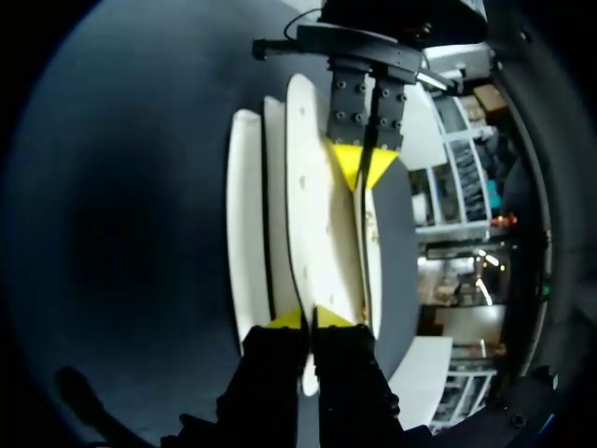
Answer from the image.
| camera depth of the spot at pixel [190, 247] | 4.2 in. |
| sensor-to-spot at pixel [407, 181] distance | 22.2 in. |
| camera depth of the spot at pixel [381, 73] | 3.9 in. |
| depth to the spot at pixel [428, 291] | 138.6 in. |
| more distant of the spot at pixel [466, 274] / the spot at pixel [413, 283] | The spot at pixel [466, 274]. |
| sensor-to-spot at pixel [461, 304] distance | 114.1 in. |
